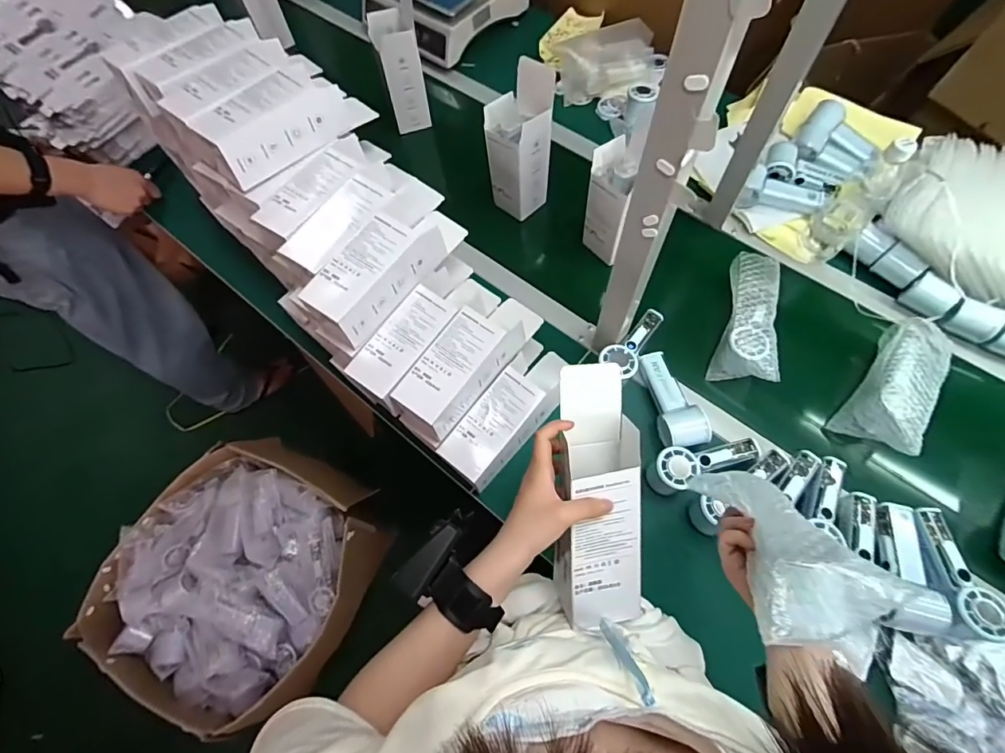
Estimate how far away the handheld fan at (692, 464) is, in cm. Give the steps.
Edge pixels: (646, 478), (755, 442)
Physical size ≈ 16.2 cm
Size in pixels = √((755 - 646)² + (478 - 442)²) = 115 px
Focal length ≈ 470 px
Distance = focal length × physical size / size in pixels = 470 × 16.2 / 115 = 66.2 cm
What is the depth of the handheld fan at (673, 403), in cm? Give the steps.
Edge pixels: (660, 351), (689, 448)
Physical size ≈ 15.2 cm
Size in pixels = √((689 - 660)² + (448 - 351)²) = 101 px
Distance = focal length × physical size / size in pixels = 470 × 15.2 / 101 = 70.7 cm
